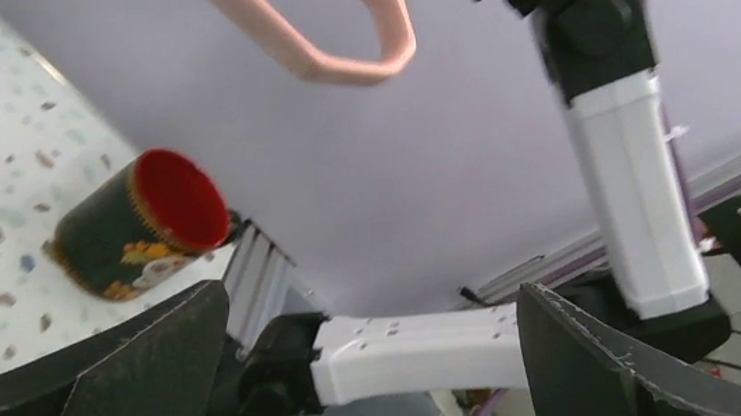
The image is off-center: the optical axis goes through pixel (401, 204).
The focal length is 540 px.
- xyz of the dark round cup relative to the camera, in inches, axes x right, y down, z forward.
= (-9.4, 1.8, 18.1)
